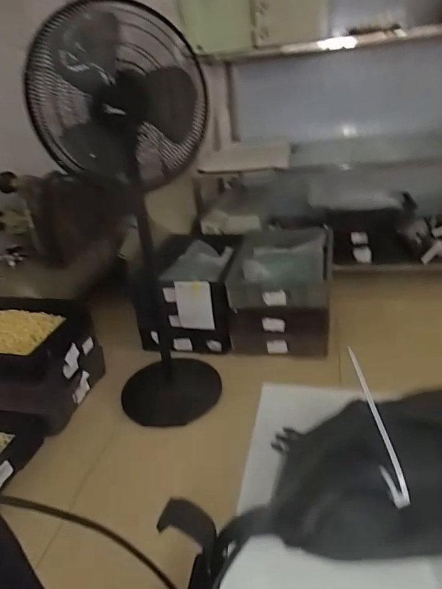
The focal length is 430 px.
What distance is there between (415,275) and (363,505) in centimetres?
210.1

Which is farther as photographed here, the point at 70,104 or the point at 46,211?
the point at 46,211

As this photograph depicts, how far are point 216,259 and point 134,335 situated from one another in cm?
56.3

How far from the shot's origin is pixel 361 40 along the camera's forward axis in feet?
6.188

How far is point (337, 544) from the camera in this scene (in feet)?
1.002

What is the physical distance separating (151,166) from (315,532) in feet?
3.405

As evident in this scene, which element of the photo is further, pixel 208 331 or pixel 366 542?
pixel 208 331

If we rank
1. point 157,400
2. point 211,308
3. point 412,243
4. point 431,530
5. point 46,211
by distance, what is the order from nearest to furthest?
point 431,530 → point 157,400 → point 211,308 → point 46,211 → point 412,243

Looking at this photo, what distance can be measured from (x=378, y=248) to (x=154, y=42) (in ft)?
5.226

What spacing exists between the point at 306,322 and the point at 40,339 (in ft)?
3.282

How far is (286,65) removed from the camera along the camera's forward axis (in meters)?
2.600

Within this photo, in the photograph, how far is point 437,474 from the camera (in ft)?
1.054

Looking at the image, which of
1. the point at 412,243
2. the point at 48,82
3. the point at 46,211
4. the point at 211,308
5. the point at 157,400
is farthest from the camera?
the point at 412,243

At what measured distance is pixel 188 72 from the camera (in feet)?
3.387

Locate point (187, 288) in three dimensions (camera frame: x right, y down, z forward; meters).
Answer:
(-0.135, -0.022, 1.745)

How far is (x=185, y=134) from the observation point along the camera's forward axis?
1.094 metres

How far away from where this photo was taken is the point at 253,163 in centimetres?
222.6

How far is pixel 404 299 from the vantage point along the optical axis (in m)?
2.204

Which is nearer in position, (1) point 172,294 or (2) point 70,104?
(2) point 70,104

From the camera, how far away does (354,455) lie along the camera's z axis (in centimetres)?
33.9

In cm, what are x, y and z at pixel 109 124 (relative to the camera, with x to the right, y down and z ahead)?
(-27.7, -42.3, 106.9)

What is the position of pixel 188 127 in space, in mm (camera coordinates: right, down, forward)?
(-81, -417, 1073)

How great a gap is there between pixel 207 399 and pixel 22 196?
1.223 metres
